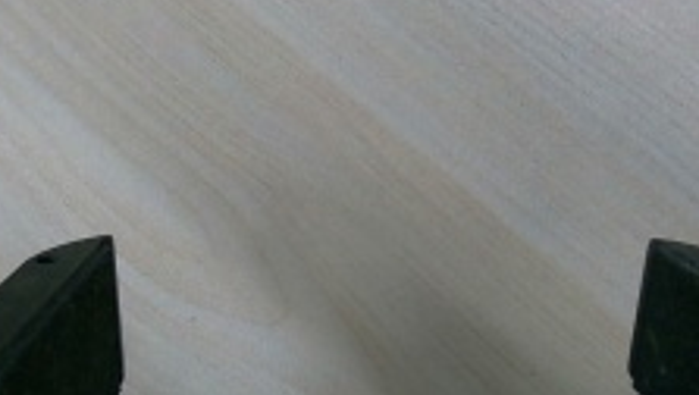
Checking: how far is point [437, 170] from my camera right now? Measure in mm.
153 millimetres from the camera.
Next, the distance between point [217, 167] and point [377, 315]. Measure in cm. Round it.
5 centimetres
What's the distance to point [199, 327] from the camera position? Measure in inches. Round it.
Approximately 6 inches.
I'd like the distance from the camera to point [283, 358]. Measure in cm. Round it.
About 15 centimetres.
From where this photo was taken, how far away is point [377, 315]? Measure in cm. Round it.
I'd estimate 15 centimetres.
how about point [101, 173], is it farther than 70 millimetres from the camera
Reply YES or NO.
YES
